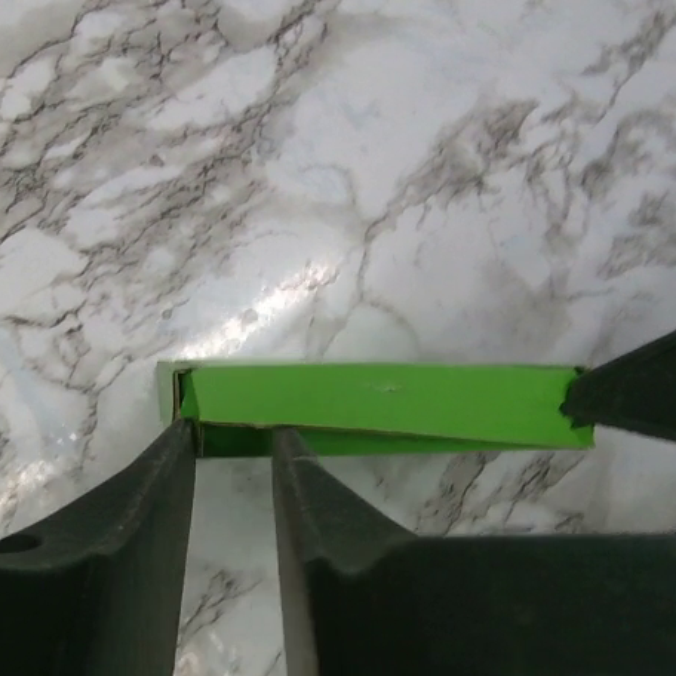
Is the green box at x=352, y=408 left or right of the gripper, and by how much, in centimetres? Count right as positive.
3
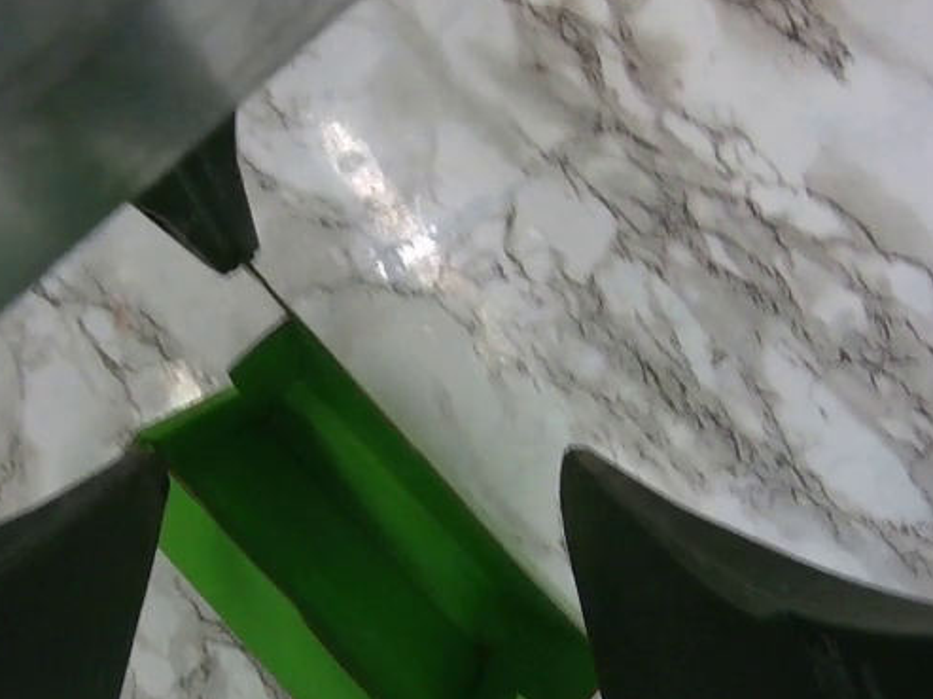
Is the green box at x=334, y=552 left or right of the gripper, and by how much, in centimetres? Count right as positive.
-1
